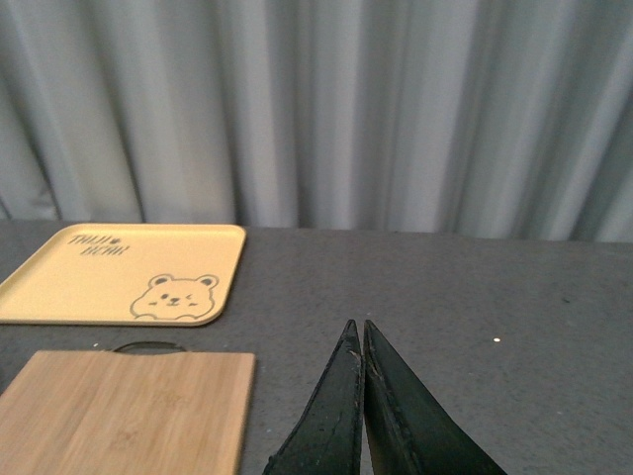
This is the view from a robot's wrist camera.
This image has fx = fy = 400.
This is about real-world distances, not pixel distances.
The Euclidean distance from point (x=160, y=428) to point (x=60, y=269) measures 352 mm.
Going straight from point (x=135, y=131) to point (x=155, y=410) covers 432 mm.
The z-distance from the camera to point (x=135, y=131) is 608 mm.
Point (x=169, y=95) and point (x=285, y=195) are 228 mm apart.
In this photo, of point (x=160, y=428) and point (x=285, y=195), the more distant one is point (x=285, y=195).
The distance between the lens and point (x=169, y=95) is 551 mm.
